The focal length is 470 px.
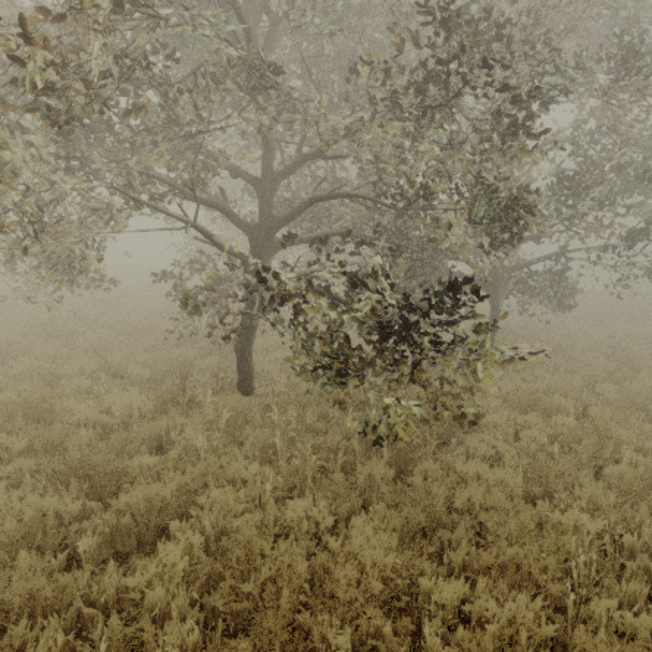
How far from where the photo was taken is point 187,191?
8.09 metres

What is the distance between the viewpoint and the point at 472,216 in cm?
655

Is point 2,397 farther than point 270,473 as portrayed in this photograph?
Yes

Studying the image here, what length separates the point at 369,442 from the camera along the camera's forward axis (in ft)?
23.1

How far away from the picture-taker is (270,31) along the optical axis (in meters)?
7.83

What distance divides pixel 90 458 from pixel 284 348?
6443mm

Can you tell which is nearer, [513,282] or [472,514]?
[472,514]

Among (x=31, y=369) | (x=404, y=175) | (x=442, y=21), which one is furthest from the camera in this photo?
(x=31, y=369)

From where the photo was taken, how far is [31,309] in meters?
17.1

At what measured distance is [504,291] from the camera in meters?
13.3

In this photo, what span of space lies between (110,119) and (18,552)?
6023mm

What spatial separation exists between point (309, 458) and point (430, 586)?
6.48ft

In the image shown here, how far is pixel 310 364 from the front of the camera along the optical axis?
232 inches

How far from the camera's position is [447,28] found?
5086mm

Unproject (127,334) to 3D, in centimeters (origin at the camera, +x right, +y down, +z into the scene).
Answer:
(-537, 19, 1375)

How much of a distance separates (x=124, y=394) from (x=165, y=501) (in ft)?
12.5

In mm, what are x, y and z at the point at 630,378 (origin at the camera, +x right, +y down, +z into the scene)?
(7803, 1335, 11204)

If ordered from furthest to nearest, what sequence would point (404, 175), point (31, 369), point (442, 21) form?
point (31, 369)
point (404, 175)
point (442, 21)

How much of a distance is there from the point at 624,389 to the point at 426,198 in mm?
6940

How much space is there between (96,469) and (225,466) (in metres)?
1.38

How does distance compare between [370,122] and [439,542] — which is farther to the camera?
[370,122]

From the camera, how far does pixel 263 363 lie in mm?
10781

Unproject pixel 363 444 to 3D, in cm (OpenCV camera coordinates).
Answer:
(55, 161, 648)
